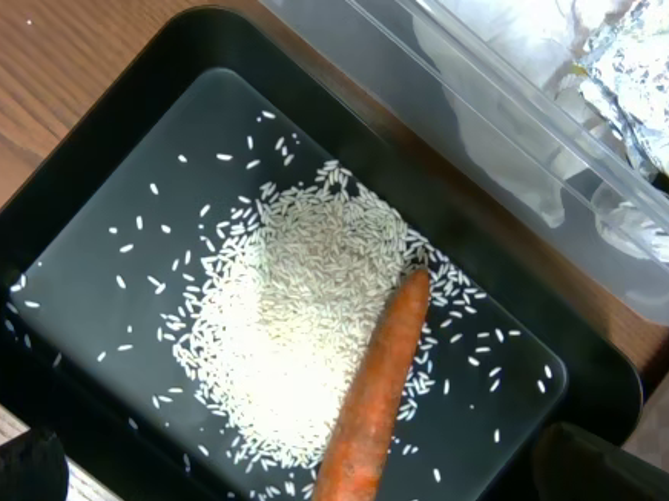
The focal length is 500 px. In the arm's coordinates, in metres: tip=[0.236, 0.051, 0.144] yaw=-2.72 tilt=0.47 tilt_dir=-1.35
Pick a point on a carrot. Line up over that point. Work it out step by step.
Carrot: at (349, 477)
Where the gripper would land: (262, 347)
Error right in the image ~ 0.039 m
Error up in the image ~ -0.055 m
Image right, in the arm's axes = (cos(yaw), sin(yaw)) = (cos(-2.72), sin(-2.72)) = (-0.912, -0.409)
Image up, in the arm's axes = (-sin(yaw), cos(yaw)) = (0.409, -0.912)
Move = error right * image right + error up * image up = 0.039 * (-0.912, -0.409) + (-0.055) * (0.409, -0.912) = (-0.058, 0.034) m
Target = tip + move = (0.236, 0.051) + (-0.058, 0.034) = (0.178, 0.085) m
Length of the move = sqrt((-0.058)**2 + 0.034**2) = 0.067 m
Lined up before moving (within 0.02 m)? 0.067 >= 0.02, so no
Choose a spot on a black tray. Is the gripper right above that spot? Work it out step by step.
Black tray: at (209, 54)
Where the gripper would land: (262, 347)
Error right in the image ~ -0.026 m
Error up in the image ~ 0.139 m
Image right, in the arm's axes = (cos(yaw), sin(yaw)) = (cos(-2.72), sin(-2.72)) = (-0.912, -0.409)
Image up, in the arm's axes = (-sin(yaw), cos(yaw)) = (0.409, -0.912)
Move = error right * image right + error up * image up = -0.026 * (-0.912, -0.409) + 0.139 * (0.409, -0.912) = (0.081, -0.116) m
Target = tip + move = (0.236, 0.051) + (0.081, -0.116) = (0.317, -0.065) m
Length of the move = sqrt(0.081**2 + (-0.116)**2) = 0.141 m
Lined up (within 0.02 m)? 0.141 >= 0.02, so no
